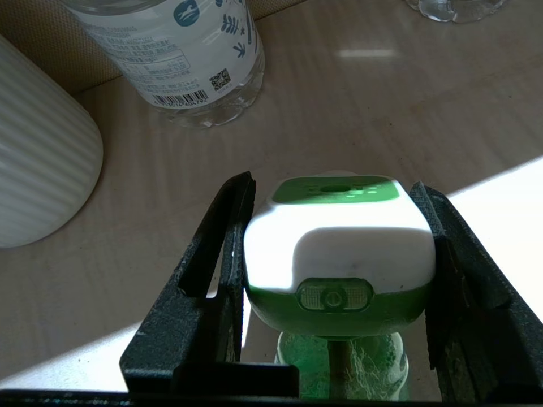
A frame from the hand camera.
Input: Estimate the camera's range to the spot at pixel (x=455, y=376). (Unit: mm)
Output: Approx. 74mm
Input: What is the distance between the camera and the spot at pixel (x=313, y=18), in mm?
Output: Approx. 216mm
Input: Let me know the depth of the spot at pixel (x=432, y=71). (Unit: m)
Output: Approx. 0.189m
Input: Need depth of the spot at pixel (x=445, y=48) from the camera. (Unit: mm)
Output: Approx. 192mm
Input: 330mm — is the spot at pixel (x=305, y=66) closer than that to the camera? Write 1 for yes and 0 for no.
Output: 1
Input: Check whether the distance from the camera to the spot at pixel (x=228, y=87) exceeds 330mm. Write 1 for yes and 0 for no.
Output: 0
